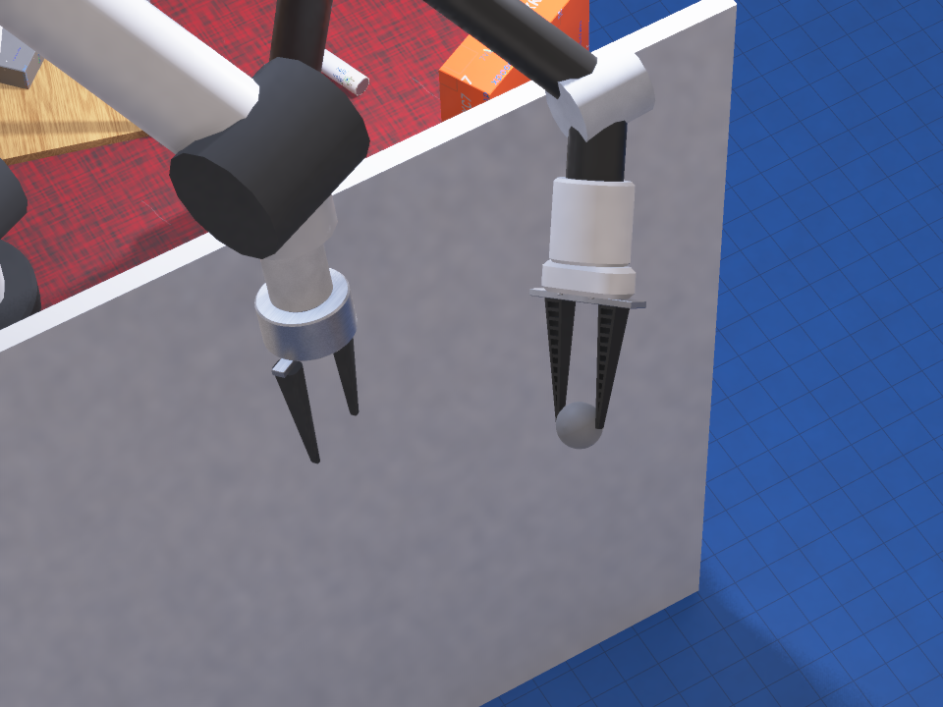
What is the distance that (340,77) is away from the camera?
10.291 feet

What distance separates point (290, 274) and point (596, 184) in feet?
0.862

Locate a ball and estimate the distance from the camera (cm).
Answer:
(578, 425), 261.5 cm

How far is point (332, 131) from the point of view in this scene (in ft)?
8.106

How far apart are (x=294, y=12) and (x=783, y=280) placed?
1.343 m

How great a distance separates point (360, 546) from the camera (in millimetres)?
3171

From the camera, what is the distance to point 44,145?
3.104m

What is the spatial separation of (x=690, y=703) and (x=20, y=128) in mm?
1038

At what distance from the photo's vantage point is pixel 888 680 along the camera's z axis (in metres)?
3.586

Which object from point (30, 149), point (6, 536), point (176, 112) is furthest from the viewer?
point (30, 149)

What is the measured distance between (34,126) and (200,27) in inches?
8.11

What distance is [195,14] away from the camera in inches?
126.40

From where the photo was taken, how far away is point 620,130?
2.594 m

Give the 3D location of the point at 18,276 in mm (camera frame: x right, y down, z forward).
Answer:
(-429, -73, 2984)

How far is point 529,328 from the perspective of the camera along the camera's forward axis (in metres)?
3.034

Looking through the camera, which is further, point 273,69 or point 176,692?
point 176,692

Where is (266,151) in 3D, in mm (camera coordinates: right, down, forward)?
(-159, -156, 2440)

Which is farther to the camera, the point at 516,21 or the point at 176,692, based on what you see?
the point at 176,692
